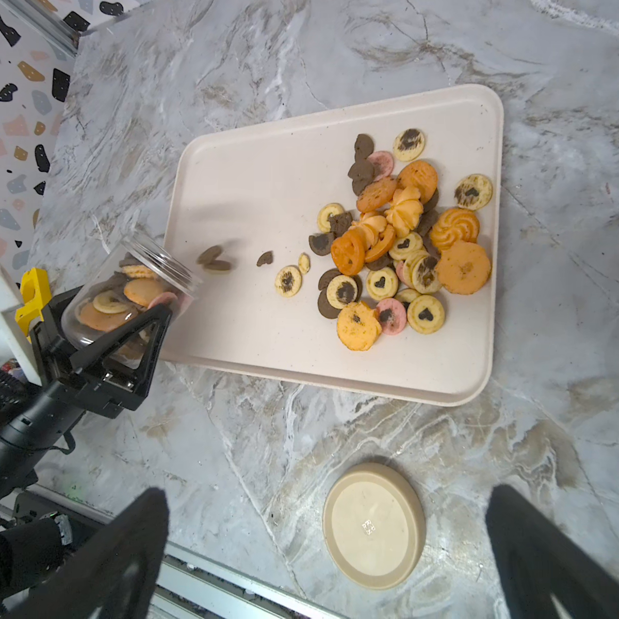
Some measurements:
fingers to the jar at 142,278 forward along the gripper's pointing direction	9 in
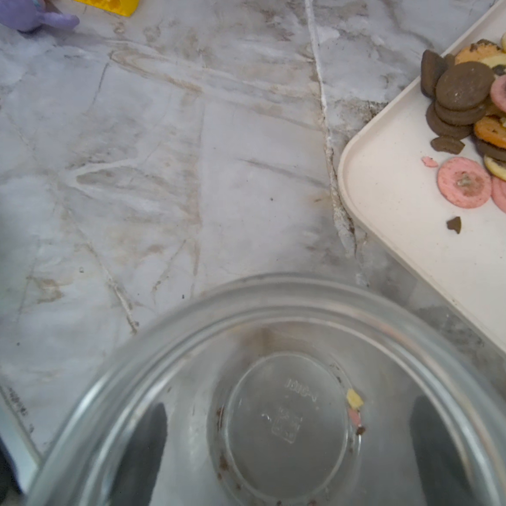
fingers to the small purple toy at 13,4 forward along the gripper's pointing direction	7 in
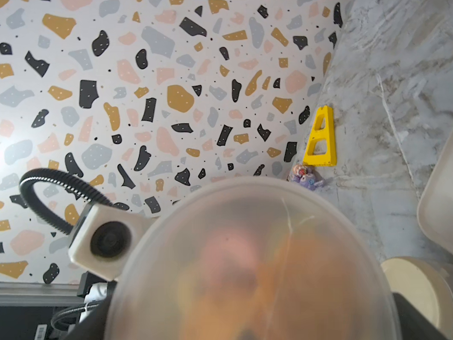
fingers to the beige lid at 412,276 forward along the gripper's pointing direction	6 in
